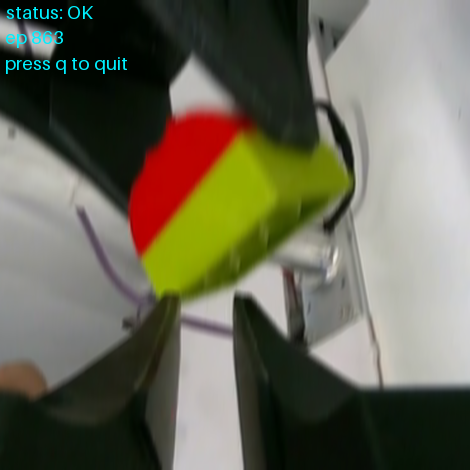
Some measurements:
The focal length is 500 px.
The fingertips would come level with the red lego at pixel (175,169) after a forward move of 2.5 cm.
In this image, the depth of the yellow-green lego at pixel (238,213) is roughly 12.4 cm.
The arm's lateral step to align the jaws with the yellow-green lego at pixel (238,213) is 0.8 cm right.
